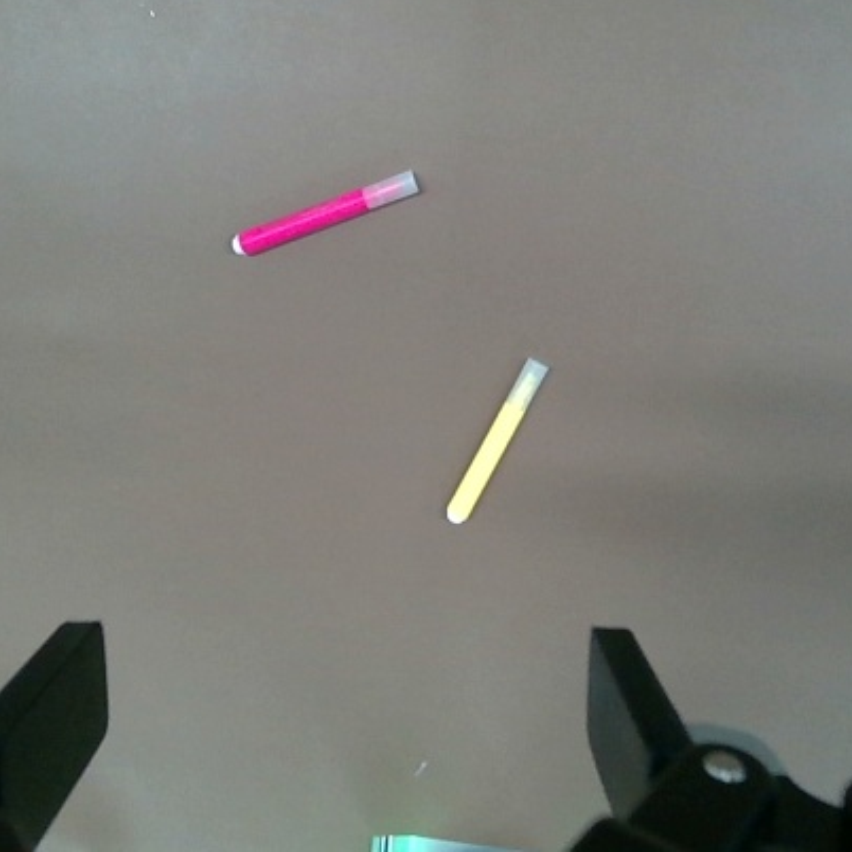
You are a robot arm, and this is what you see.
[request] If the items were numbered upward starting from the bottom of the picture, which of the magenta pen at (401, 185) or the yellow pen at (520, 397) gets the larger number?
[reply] The magenta pen
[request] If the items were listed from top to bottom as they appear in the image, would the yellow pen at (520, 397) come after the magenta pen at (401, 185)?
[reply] Yes
